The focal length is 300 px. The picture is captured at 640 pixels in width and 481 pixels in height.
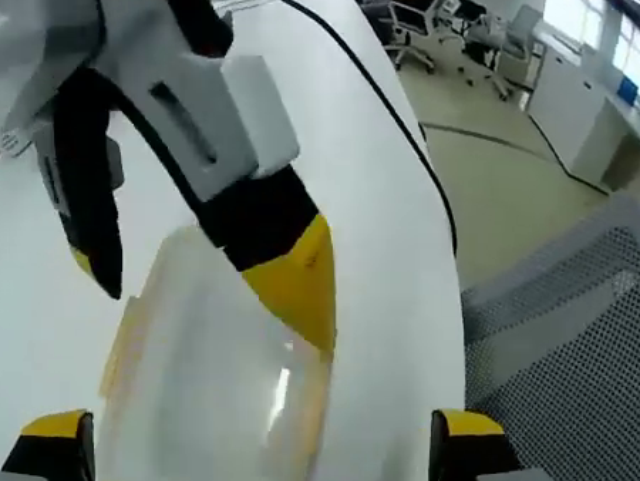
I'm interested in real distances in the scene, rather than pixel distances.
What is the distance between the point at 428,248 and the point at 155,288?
245 millimetres

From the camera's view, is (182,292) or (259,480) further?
(182,292)

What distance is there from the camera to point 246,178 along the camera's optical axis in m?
0.08

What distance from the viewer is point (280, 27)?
2.226 feet

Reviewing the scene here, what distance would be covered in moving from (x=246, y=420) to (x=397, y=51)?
9.297 feet

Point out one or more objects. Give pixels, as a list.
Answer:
- black cable [376,87]
- clear plastic food container [216,407]
- grey mesh office chair [595,315]

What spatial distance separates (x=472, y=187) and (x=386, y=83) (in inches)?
46.99

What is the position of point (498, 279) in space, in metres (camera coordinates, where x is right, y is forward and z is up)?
(0.145, 0.211, -0.027)

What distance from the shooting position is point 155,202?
28.8 cm

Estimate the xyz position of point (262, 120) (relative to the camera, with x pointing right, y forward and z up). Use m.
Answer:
(-0.014, 0.071, 0.031)

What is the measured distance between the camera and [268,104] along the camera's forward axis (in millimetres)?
72

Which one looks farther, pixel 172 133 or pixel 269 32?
pixel 269 32

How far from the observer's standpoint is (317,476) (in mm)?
154

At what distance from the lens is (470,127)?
177.9 cm

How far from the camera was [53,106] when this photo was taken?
0.241ft

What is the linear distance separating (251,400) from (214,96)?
18.9 centimetres

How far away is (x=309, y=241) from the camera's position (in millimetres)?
88

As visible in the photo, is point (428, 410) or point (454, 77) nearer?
point (428, 410)
